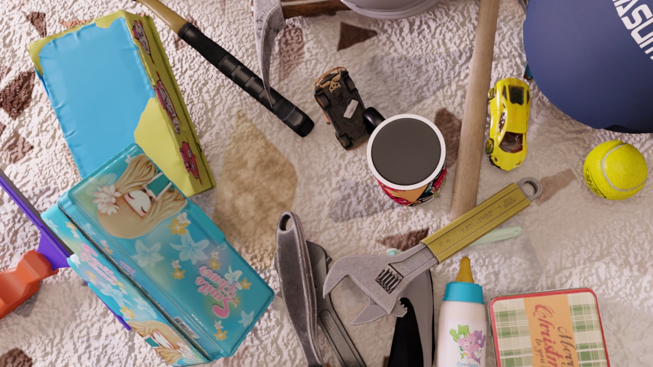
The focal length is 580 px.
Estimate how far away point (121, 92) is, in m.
0.62
